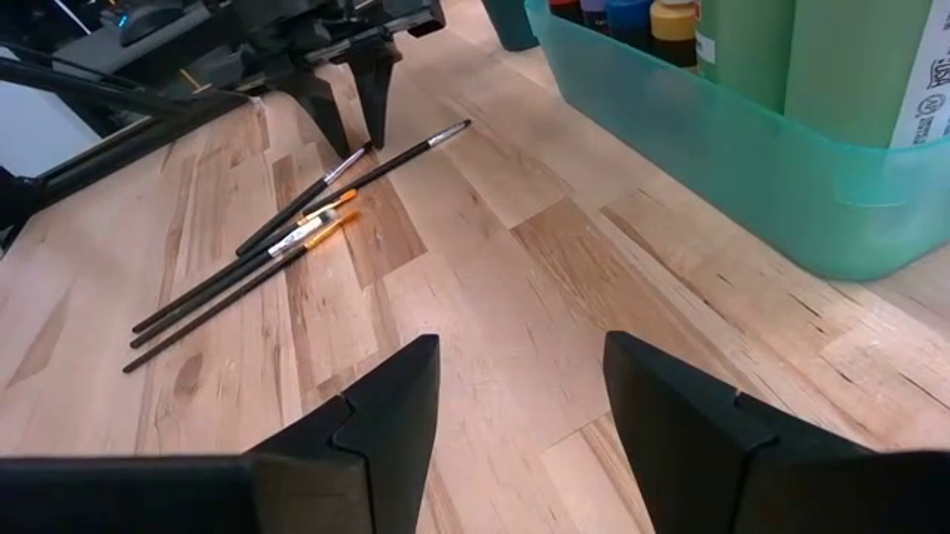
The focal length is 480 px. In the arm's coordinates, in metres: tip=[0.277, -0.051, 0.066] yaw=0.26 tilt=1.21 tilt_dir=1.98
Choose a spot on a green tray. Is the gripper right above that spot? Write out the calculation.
Green tray: at (842, 202)
Spot straight below the gripper: (602, 485)
Error right in the image ≈ 0.096 m
Error up in the image ≈ 0.056 m
Image right, in the arm's axes = (cos(yaw), sin(yaw)) = (cos(0.26), sin(0.26)) = (0.966, 0.257)
Image up, in the arm's axes = (-sin(yaw), cos(yaw)) = (-0.257, 0.966)
Move = error right × image right + error up × image up = 0.096 × (0.966, 0.257) + 0.056 × (-0.257, 0.966) = (0.078, 0.079) m
Goal = tip + move = (0.277, -0.051) + (0.078, 0.079) = (0.355, 0.028) m
Length of the move = √(0.078² + 0.079²) = 0.111 m
Lined up (within 0.02 m)? 0.111 ≥ 0.02, so no
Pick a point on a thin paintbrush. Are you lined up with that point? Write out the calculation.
Thin paintbrush: at (299, 252)
Spot straight below the gripper: (602, 485)
Error right in the image ≈ -0.169 m
Error up in the image ≈ 0.171 m
Image right, in the arm's axes = (cos(yaw), sin(yaw)) = (cos(0.26), sin(0.26)) = (0.966, 0.257)
Image up, in the arm's axes = (-sin(yaw), cos(yaw)) = (-0.257, 0.966)
Move = error right × image right + error up × image up = -0.169 × (0.966, 0.257) + 0.171 × (-0.257, 0.966) = (-0.207, 0.122) m
Goal = tip + move = (0.277, -0.051) + (-0.207, 0.122) = (0.070, 0.071) m
Length of the move = √((-0.207)² + 0.122²) = 0.240 m
Lined up (within 0.02 m)? 0.240 ≥ 0.02, so no
